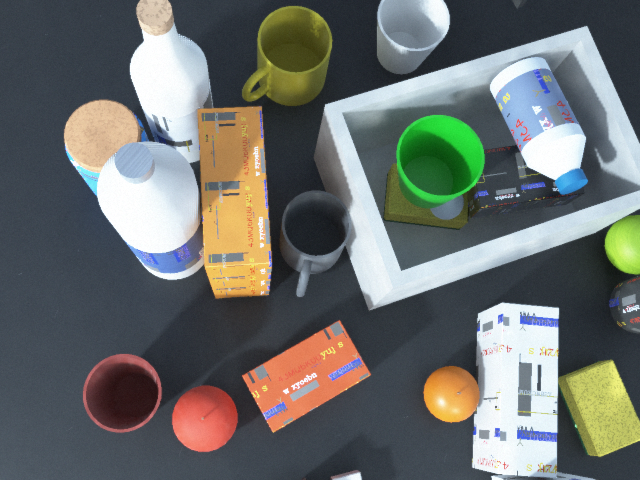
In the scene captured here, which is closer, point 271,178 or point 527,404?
point 527,404

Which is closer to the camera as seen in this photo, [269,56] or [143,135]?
[143,135]

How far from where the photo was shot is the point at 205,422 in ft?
2.709

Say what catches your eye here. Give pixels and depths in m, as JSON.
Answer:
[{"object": "cup", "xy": [409, 32], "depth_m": 1.006}, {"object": "mug", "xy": [313, 234], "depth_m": 0.942}]

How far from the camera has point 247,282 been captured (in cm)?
82.5

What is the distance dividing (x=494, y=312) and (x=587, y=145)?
220mm

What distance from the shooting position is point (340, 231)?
927mm

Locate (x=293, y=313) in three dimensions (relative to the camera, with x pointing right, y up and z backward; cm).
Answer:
(-3.1, -8.7, -92.3)

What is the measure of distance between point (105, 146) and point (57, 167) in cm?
16.0

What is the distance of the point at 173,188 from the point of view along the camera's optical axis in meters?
0.675

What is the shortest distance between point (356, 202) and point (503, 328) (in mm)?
210

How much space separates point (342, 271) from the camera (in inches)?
36.96

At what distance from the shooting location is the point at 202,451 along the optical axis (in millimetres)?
845

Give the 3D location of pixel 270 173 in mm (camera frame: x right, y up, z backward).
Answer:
(-60, 81, -958)

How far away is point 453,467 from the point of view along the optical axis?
0.899m

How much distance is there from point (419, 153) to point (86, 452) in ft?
1.638

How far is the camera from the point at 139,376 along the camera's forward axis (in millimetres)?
890

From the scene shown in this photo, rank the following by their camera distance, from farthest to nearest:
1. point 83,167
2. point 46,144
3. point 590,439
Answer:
point 46,144
point 590,439
point 83,167
